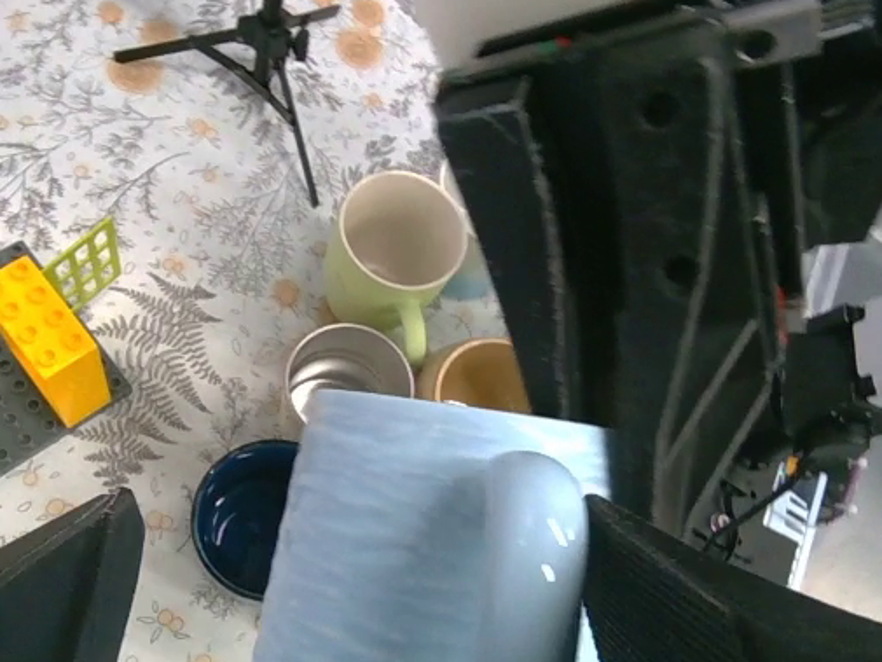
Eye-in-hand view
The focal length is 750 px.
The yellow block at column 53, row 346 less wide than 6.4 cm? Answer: yes
